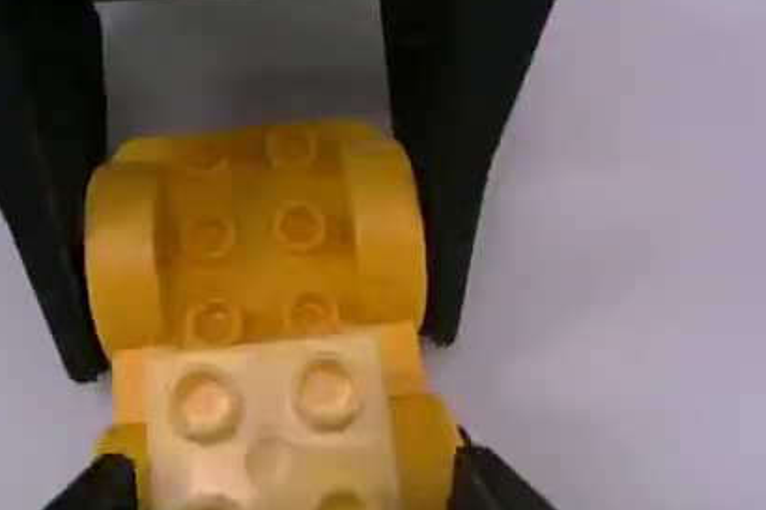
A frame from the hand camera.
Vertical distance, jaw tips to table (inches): 1.6
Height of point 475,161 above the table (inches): 1.5
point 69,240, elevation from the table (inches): 1.2
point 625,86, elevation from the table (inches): 0.0
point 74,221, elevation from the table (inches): 1.2
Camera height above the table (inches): 5.6
